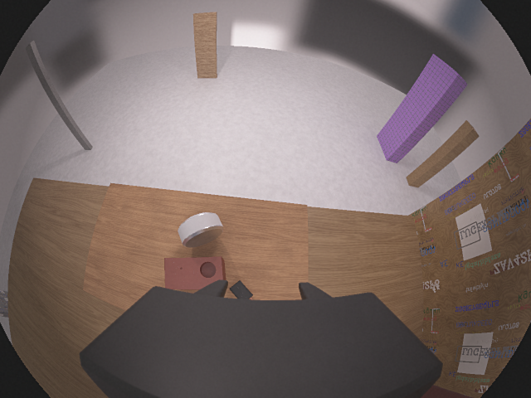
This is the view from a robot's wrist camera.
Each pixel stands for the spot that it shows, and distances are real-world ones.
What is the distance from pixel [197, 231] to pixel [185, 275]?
0.081 m
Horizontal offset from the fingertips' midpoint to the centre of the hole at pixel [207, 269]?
0.077 m
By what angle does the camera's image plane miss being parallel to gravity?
63 degrees
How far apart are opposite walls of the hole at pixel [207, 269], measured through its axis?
0.028 m
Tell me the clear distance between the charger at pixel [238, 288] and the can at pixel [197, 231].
0.097 m
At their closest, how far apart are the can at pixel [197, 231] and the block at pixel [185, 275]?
0.023 m
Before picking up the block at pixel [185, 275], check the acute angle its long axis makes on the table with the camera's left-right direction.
7 degrees
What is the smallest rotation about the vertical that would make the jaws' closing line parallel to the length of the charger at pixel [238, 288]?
47 degrees
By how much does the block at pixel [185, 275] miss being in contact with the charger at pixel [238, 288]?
0.006 m
